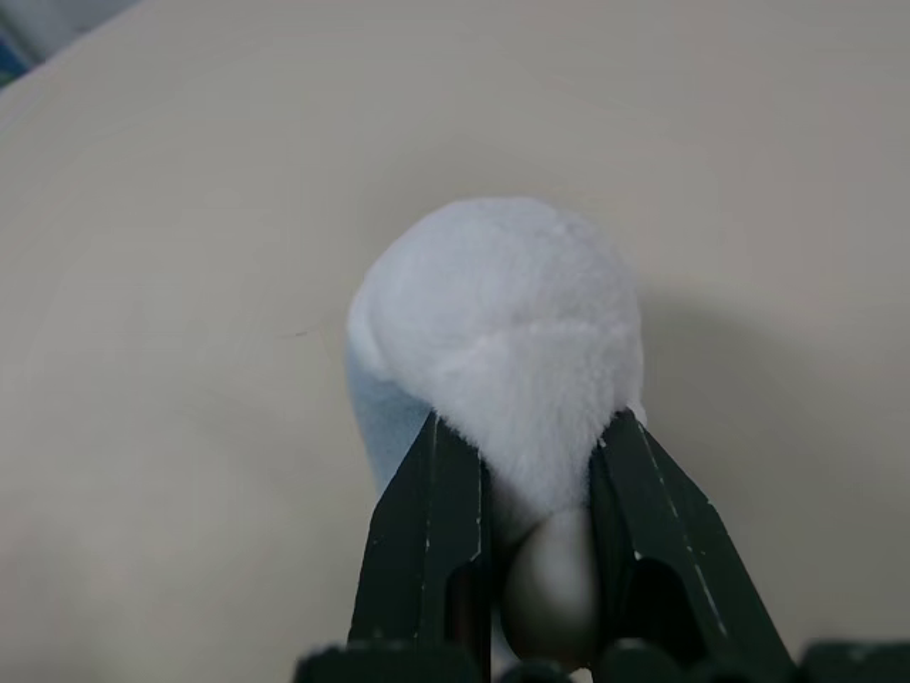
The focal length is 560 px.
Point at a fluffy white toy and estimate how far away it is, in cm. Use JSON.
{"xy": [498, 335], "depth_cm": 7.2}
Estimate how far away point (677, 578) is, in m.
0.059
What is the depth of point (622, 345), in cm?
7.6
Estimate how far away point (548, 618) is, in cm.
6.6
